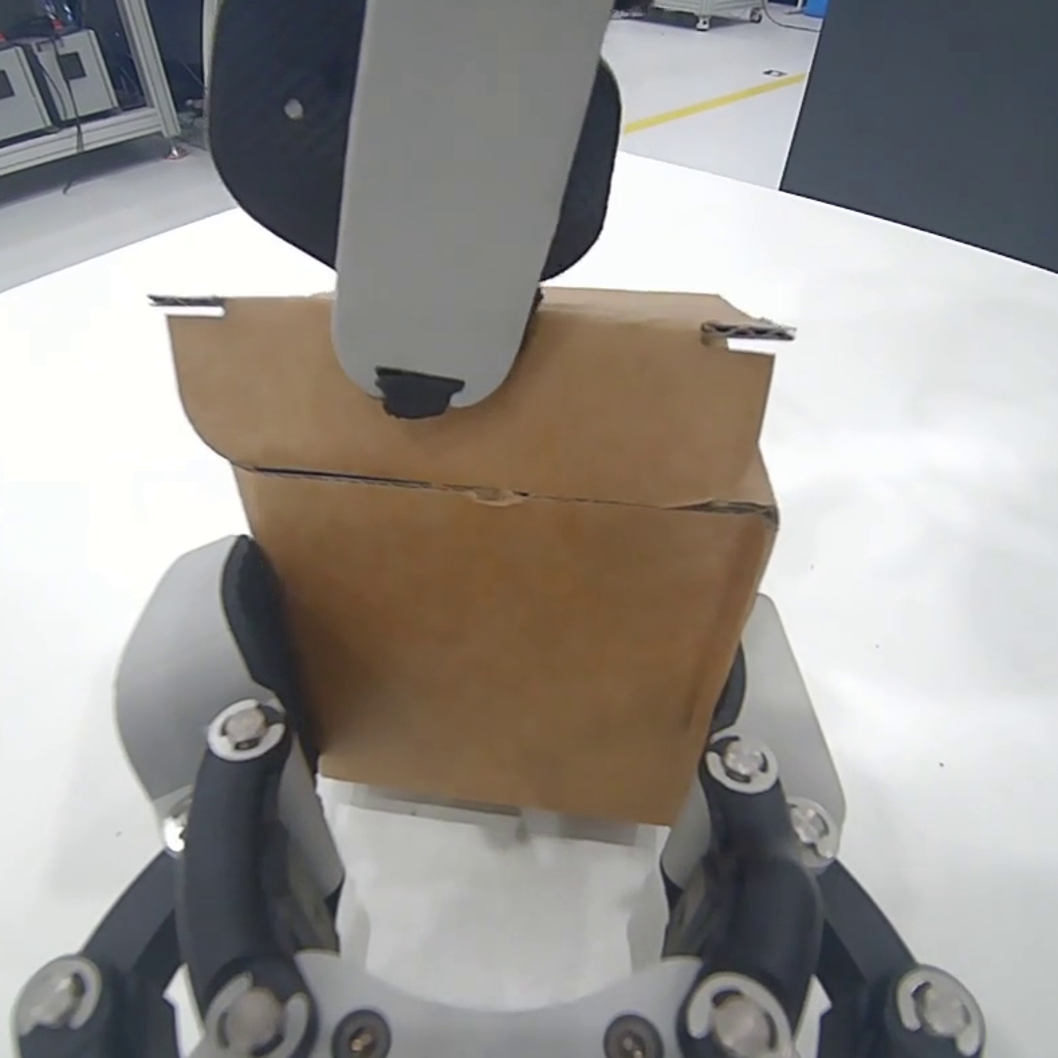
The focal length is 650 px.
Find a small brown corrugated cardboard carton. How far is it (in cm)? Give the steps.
Position in the image: (522, 586)
Edges: (274, 566), (769, 551)
Apparent size = sqrt((769 - 274)^2 + (566 - 551)^2) = 495 px
True size ≈ 7.5 cm
Depth = focal length * true size / apparent size = 650 * 7.5 / 495 = 9.8 cm
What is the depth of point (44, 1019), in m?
0.07
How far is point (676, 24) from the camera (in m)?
4.84
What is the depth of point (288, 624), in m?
0.11
